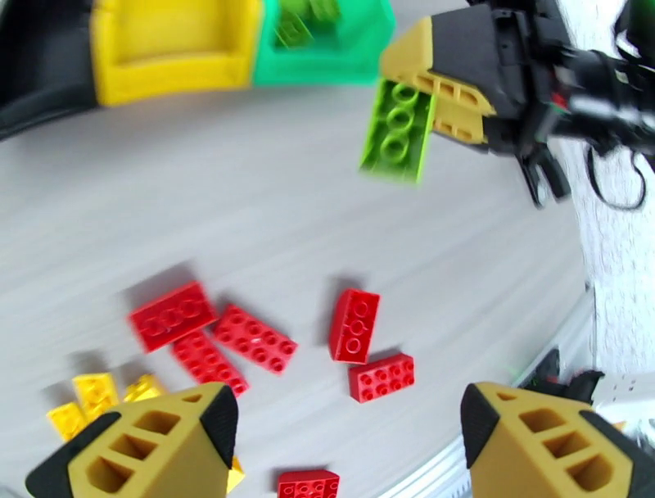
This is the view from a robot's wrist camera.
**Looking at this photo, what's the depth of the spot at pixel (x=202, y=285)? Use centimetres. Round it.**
around 25 centimetres

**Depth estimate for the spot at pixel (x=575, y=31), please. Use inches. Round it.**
around 17 inches

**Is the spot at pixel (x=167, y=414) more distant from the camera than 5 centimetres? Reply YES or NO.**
YES

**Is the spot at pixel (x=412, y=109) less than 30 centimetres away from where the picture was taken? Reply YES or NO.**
YES

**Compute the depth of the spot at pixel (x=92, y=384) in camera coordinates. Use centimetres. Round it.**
around 19 centimetres

